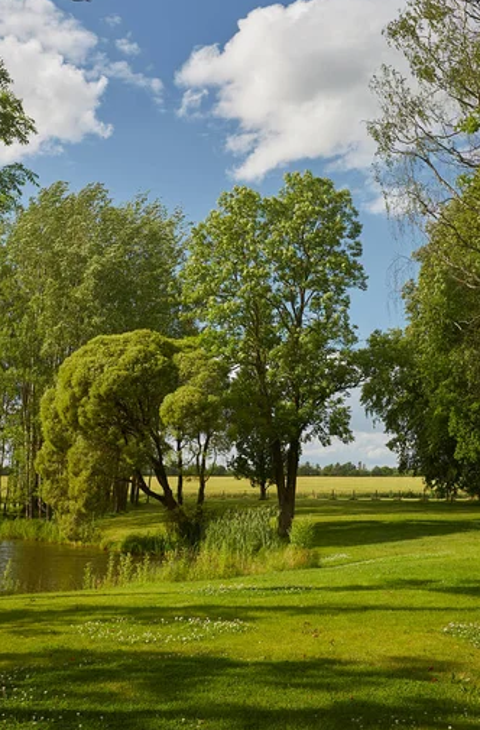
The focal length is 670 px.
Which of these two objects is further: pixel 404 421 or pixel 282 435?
pixel 404 421

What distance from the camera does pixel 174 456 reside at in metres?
30.8

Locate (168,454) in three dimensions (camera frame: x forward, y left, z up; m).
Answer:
(30.91, 3.27, -4.08)

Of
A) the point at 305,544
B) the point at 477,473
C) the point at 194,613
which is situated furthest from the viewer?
the point at 477,473

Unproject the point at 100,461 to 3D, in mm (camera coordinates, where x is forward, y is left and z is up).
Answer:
(31514, 6499, -4498)

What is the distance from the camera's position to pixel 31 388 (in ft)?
149

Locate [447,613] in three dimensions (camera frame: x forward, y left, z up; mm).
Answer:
(12987, -3946, -4724)

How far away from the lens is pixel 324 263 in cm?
3258

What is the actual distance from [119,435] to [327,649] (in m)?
21.7

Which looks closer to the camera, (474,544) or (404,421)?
(474,544)

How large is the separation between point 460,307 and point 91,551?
23.0 meters

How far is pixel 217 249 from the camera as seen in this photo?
33945mm

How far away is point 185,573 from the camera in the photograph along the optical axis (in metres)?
20.5

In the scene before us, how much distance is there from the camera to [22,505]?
46.2 m

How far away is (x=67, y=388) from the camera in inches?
1252

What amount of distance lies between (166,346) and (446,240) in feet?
52.7

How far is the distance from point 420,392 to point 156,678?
43.3 meters

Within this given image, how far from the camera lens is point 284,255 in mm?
32096

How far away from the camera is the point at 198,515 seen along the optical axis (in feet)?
103

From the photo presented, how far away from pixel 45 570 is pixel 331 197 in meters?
21.7

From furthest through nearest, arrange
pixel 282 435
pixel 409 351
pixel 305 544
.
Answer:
pixel 409 351
pixel 282 435
pixel 305 544

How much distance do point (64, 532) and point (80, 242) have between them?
18977 mm

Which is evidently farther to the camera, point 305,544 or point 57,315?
point 57,315
